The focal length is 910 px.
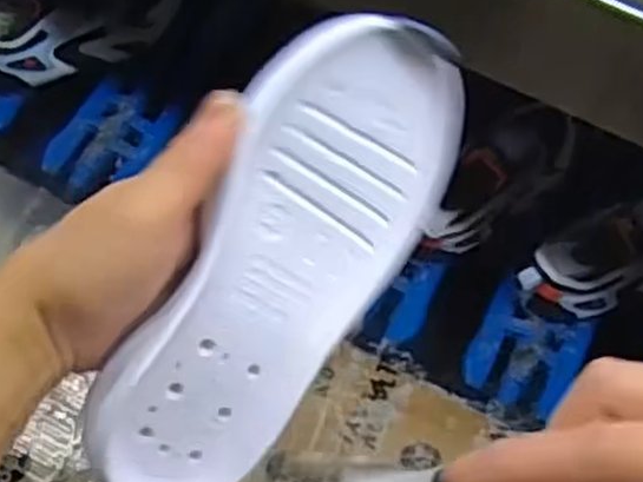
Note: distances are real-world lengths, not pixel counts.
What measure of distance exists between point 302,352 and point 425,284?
40.0 centimetres

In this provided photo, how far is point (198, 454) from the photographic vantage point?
0.386m

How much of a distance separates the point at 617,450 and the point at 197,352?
0.592 ft

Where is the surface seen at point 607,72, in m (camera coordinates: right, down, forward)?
(0.229, -0.135, 0.745)

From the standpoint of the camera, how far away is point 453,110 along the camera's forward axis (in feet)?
1.194

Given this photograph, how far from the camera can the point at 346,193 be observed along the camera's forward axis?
374 mm

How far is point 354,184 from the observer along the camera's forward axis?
0.373m

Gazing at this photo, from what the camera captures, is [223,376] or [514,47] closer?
[223,376]

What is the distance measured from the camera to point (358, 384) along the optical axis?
69.2 centimetres

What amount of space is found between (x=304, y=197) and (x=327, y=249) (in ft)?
0.084

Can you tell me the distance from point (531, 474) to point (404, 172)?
0.500 ft

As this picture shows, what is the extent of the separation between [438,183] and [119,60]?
1.647 ft

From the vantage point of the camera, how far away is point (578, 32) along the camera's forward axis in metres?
0.747

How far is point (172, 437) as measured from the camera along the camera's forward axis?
38.1cm

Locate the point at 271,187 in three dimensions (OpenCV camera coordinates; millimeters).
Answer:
(-20, -21, 364)

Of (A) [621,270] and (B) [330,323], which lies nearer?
(B) [330,323]

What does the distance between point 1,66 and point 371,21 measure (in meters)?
0.501

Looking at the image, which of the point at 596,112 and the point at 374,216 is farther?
the point at 596,112

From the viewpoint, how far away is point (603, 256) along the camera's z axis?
70.3 cm

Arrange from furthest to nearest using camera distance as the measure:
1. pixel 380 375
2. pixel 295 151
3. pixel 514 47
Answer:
1. pixel 514 47
2. pixel 380 375
3. pixel 295 151

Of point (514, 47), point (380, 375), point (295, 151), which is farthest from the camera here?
point (514, 47)

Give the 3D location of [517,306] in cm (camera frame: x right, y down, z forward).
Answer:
(16.3, 5.5, 76.5)

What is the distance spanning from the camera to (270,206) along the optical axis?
366 millimetres
